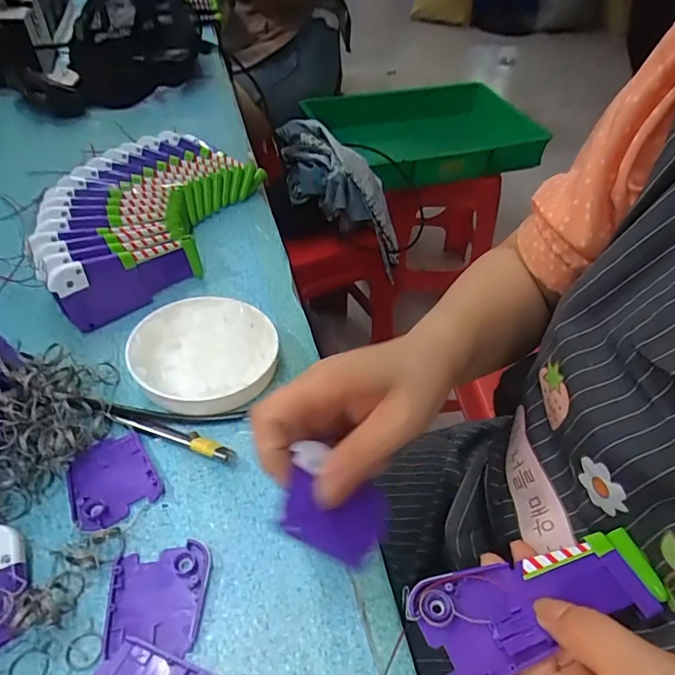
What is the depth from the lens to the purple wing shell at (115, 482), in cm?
31.0
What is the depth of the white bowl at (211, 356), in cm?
36.4
